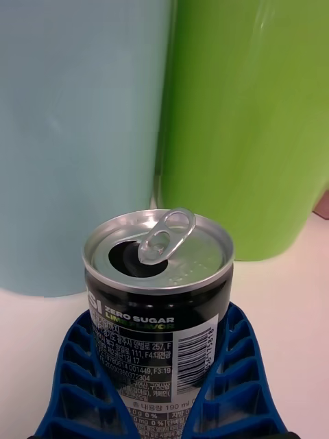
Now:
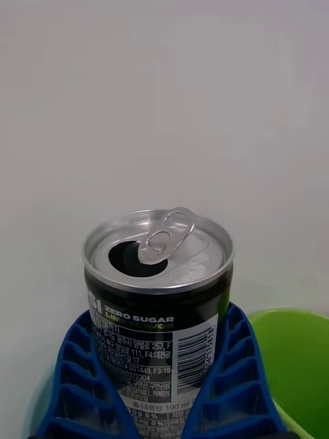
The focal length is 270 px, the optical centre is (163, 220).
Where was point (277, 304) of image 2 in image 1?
out of view
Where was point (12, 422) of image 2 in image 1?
out of view
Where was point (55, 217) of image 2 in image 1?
out of view
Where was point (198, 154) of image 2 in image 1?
out of view
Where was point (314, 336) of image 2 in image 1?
out of view
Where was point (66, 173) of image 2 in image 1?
out of view
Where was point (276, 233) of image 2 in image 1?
out of view
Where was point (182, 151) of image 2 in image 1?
out of view
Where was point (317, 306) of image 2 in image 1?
out of view
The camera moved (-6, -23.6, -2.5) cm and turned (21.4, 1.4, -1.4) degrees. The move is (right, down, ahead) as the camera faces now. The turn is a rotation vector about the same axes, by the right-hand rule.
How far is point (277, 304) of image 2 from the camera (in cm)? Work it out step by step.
Match in image 1: out of view, so can't triangulate
Estimated depth ≈ 29.4 cm
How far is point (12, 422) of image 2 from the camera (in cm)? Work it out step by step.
Match in image 1: out of view, so can't triangulate
Estimated depth ≈ 25.4 cm
